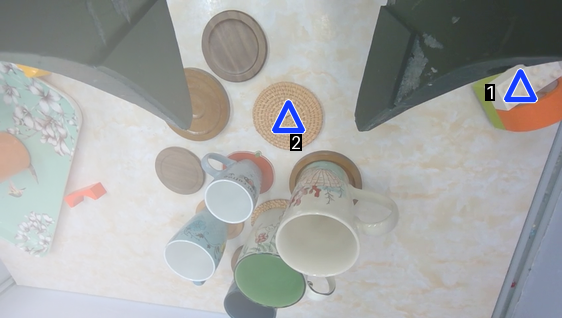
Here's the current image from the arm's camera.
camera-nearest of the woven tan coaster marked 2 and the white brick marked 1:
The white brick.
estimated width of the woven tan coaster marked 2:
4.0 inches.
